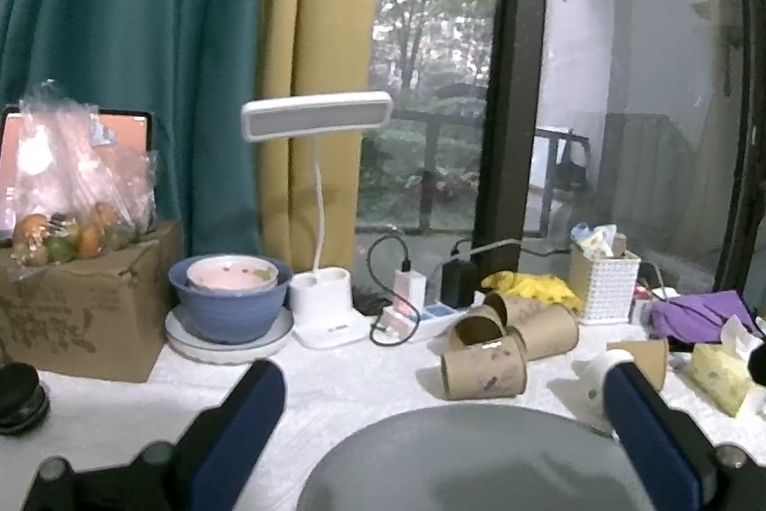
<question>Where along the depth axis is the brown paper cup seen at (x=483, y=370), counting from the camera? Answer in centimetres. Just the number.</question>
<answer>43.2</answer>
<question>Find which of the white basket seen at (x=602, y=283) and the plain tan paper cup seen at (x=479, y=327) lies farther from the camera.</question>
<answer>white basket</answer>
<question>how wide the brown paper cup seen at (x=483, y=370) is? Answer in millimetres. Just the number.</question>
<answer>60</answer>
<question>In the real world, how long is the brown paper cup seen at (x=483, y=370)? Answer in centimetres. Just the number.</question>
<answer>9.0</answer>
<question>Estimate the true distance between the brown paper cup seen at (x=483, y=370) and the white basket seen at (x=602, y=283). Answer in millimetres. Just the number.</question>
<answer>319</answer>
